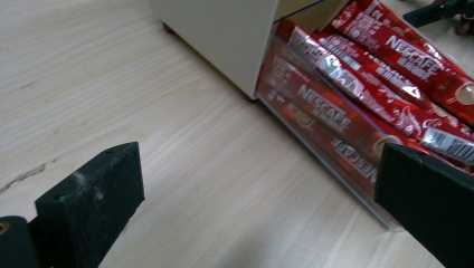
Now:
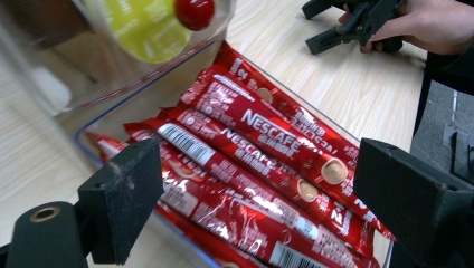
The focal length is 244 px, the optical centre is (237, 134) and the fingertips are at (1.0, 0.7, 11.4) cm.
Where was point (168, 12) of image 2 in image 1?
out of view
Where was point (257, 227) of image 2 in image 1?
[411, 114]
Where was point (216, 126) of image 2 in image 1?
[359, 49]
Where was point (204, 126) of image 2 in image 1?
[348, 47]
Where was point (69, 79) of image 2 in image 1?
out of view
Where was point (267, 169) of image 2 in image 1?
[406, 85]
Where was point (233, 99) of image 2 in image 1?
[378, 27]
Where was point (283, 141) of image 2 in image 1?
[422, 64]
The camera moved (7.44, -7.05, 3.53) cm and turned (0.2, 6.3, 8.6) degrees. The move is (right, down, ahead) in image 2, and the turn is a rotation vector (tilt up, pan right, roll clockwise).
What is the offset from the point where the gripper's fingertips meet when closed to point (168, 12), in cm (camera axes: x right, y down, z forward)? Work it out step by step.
Same point in image 1: out of view, so can't triangulate
Estimated depth ≈ 11.4 cm
Right of the camera = (x - centre x) * depth / focal length = (168 - 237) * 11.4 / 244 = -3.2 cm
Down from the camera = (y - centre y) * depth / focal length = (12 - 134) * 11.4 / 244 = -5.7 cm
From the fingertips = (right, down, depth) - fingertips = (-3.2, -5.7, 11.4) - (1.0, 0.7, 11.4) = (-4.2, -6.4, 0.0) cm
Is that point where the fingertips would close? no
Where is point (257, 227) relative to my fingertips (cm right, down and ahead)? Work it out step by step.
Same point in image 1: (411, 114)
Lens distortion: small
Corrected for the turn = (411, 114) rotated by (-0.2, -6.3, -8.6) degrees = (369, 94)
Shift in y = 94 - 227 = -133 px
Pixels from centre = 94 - 134 = -40 px
Depth = (focal length * move down - pixels from centre * move ahead) / shift = (244 * (-7.05) - (-40) * 3.53) / (-133) = (-1720.2 - (-141.2)) / (-133) = -1579 / (-133) = 11.9 cm
Right of the camera = (x - centre x) * depth / focal length = (257 - 237) * 11.9 / 244 = 1.0 cm
Down from the camera = (y - centre y) * depth / focal length = (227 - 134) * 11.9 / 244 = 4.5 cm
From the fingertips = (right, down, depth) - fingertips = (1.0, 4.5, 11.9) - (1.0, 0.7, 11.4) = (0.0, 3.8, 0.5) cm
Is that point where the fingertips would close? no
